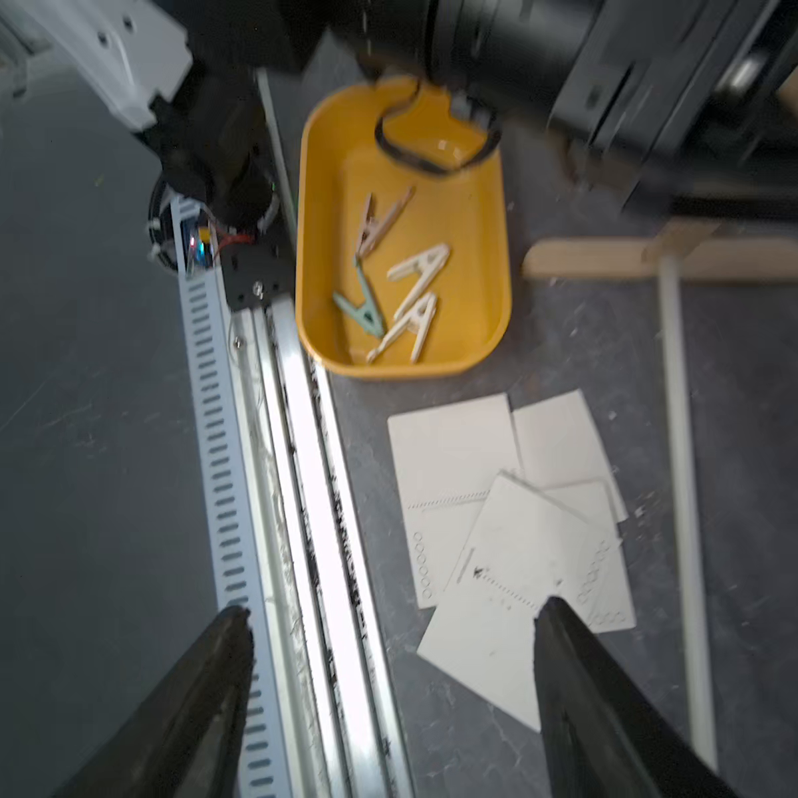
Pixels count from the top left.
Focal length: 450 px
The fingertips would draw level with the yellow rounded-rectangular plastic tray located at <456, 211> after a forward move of 38.2 cm.
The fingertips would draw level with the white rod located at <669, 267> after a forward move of 30.5 cm.
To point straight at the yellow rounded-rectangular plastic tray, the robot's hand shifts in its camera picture up.
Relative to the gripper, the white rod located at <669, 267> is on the right.
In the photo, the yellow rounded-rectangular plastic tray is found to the right of the gripper.
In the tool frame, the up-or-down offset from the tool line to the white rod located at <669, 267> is 0.7 cm up.
